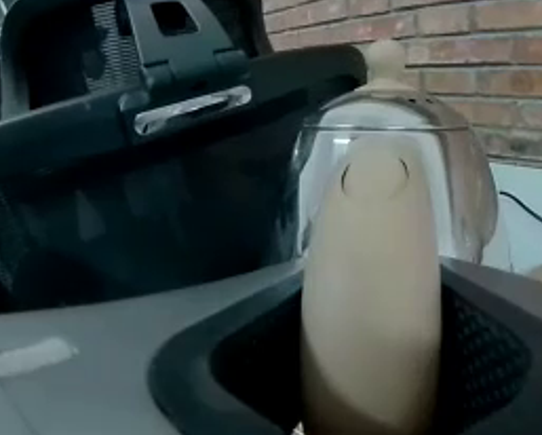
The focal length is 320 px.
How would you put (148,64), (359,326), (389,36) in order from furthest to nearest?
(389,36) → (148,64) → (359,326)

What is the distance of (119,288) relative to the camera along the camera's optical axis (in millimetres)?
333

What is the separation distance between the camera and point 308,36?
2.376 ft

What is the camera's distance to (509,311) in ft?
0.22

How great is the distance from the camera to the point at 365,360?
3.53 inches

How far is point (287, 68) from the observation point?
0.939 ft

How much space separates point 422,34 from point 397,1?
0.09 metres

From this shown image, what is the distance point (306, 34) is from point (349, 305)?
31.31 inches

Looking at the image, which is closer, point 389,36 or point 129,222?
point 129,222

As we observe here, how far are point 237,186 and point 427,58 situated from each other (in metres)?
0.43

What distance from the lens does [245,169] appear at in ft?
1.18

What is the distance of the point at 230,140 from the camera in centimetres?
33.2

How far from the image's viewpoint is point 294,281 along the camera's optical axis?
0.334 feet

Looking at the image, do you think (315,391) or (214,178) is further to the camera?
(214,178)

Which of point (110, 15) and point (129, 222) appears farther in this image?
point (129, 222)

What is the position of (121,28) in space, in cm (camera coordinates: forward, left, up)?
(25.3, 14.2, 14.9)

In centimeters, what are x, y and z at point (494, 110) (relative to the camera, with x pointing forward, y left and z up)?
(44.1, -38.3, 16.5)

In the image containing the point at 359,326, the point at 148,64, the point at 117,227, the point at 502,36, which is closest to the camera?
the point at 359,326

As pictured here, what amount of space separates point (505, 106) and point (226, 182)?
0.46 metres

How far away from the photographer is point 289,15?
74.4cm

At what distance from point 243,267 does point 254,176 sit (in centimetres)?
12.5

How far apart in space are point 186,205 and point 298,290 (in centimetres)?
25.8

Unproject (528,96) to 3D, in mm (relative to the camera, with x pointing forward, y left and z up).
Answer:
(378, -412, 173)
